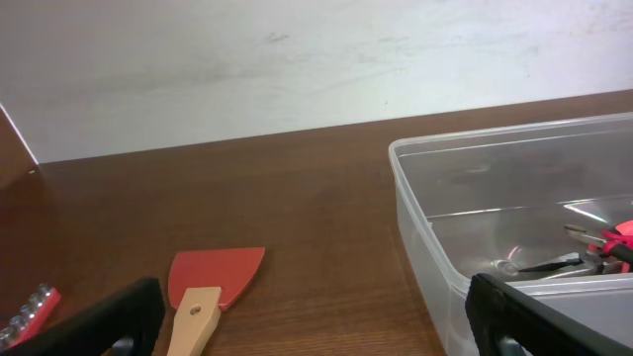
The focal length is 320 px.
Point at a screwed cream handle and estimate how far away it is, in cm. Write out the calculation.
Location: (199, 311)
Opposite edges: (174, 317), (216, 325)
Size in the image = sqrt((216 - 174)^2 + (325 - 317)^2) = 43 px
True size: about 3.6 cm
Depth = focal length * true size / size in the image = 320 * 3.6 / 43 = 26.8 cm
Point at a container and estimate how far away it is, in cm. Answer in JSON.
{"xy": [496, 184], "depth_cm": 34.6}
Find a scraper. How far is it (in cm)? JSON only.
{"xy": [212, 273], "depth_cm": 31.3}
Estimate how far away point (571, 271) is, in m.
0.283
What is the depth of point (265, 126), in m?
0.612
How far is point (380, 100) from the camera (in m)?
0.598
